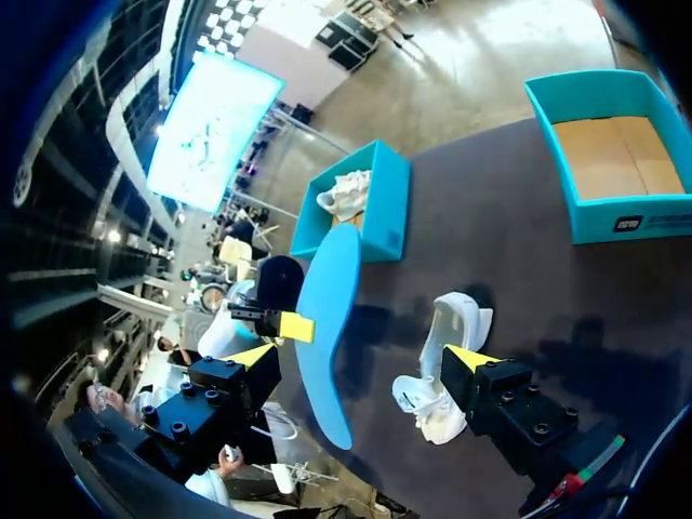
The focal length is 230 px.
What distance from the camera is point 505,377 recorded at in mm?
61

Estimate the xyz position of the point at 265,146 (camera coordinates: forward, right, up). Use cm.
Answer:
(606.6, -304.5, 379.8)

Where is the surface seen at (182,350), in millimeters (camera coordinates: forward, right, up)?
(2331, -2551, -1209)

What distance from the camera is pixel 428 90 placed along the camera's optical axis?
1859 mm

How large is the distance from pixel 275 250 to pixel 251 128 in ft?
9.09

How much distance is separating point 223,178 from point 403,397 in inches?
62.55

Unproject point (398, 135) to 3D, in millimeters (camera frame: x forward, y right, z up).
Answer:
(2016, 375, 1318)

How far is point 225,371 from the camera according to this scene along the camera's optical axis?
2.49 inches

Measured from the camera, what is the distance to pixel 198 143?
101.9 cm

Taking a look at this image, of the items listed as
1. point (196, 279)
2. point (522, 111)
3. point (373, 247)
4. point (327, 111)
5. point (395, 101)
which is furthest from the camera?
point (327, 111)

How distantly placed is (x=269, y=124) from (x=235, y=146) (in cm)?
605.2

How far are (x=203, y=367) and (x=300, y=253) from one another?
64.9 centimetres

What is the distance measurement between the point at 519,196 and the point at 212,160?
160.6 centimetres

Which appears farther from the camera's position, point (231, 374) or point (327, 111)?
point (327, 111)

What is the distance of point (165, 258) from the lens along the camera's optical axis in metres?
4.71

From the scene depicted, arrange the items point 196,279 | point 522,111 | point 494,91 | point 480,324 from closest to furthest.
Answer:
1. point 480,324
2. point 522,111
3. point 494,91
4. point 196,279

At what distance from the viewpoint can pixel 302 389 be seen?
2.455 ft

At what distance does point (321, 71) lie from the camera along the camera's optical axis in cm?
397.6

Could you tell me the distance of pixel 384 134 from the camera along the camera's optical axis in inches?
86.58

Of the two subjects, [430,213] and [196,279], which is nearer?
[430,213]

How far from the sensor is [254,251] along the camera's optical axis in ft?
11.67

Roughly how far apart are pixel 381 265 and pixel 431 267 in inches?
6.37

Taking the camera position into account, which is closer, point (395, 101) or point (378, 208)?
point (378, 208)
